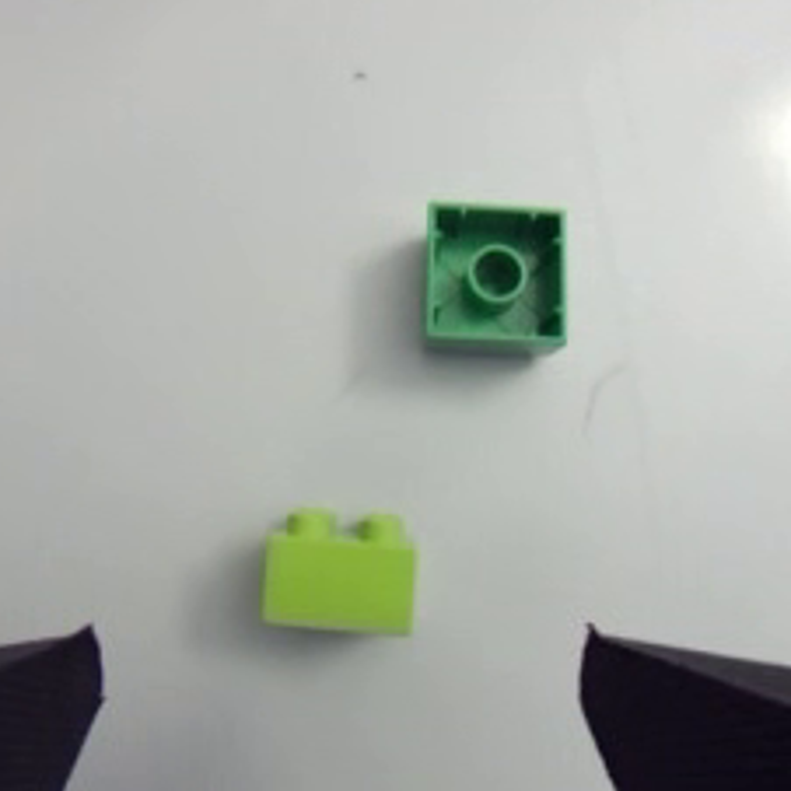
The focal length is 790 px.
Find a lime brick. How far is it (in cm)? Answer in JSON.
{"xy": [344, 579], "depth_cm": 16.2}
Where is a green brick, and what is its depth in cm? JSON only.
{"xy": [498, 278], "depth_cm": 18.1}
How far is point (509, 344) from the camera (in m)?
0.18
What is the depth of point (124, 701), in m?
0.20
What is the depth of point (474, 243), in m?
0.18
